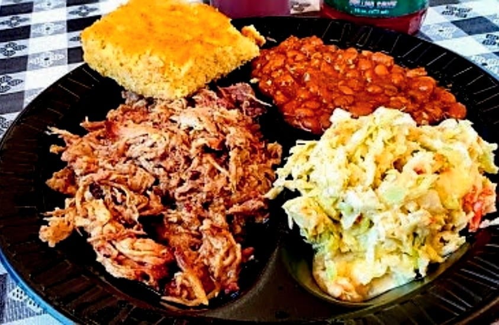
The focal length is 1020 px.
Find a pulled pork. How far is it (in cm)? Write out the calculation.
Location: (167, 190)
Endpoints: (43, 240), (277, 144)
Apparent size = sqrt((277 - 43)^2 + (240 - 144)^2) = 253 px
Physical size: about 12.0 cm
Distance from the camera = focal length * physical size / apparent size = 1020 * 12.0 / 253 = 48.4 cm
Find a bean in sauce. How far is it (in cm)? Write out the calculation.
Location: (345, 84)
Endpoints: (251, 71), (464, 107)
Apparent size = sqrt((464 - 251)^2 + (107 - 71)^2) = 216 px
Physical size: about 11.4 cm
Distance from the camera = focal length * physical size / apparent size = 1020 * 11.4 / 216 = 53.8 cm
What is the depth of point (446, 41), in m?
0.647
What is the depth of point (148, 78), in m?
0.530
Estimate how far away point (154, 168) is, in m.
0.490
